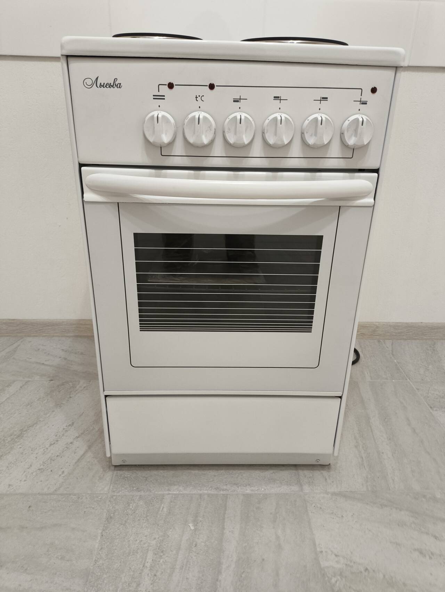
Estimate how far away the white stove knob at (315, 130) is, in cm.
65.2
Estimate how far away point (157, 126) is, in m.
0.634
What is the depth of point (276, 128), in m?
0.639
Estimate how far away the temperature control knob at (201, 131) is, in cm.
64.7
